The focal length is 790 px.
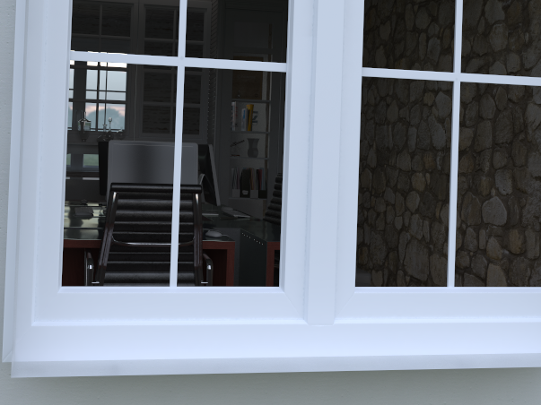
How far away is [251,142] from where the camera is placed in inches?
308

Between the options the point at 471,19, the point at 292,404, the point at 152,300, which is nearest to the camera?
the point at 152,300

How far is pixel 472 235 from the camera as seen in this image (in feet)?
13.8

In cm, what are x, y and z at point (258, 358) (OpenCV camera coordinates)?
(-3, 38, 198)

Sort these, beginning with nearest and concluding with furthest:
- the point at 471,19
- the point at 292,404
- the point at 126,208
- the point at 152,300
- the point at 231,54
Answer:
the point at 152,300 < the point at 292,404 < the point at 126,208 < the point at 471,19 < the point at 231,54

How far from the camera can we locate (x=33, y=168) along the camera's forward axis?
182 centimetres

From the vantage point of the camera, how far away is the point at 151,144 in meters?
4.24

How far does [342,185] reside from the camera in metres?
2.03

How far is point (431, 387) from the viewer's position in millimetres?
2259

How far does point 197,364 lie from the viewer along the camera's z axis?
1.90 metres

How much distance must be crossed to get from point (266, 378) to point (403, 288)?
430 mm

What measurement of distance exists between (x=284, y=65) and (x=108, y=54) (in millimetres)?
443

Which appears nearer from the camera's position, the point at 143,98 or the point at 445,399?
the point at 445,399

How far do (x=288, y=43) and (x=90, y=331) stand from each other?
853mm

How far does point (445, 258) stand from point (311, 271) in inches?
104

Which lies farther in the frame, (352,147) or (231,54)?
(231,54)

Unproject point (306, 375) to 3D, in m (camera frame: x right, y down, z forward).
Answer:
(0.09, 0.46, 2.17)

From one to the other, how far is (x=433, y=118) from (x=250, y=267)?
54.0 inches

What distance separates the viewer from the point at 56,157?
1842mm

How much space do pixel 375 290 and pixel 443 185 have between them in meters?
2.56

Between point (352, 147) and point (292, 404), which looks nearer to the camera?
point (352, 147)

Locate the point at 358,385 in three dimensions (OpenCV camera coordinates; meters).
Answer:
(0.23, 0.49, 2.21)

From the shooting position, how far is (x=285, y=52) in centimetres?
772
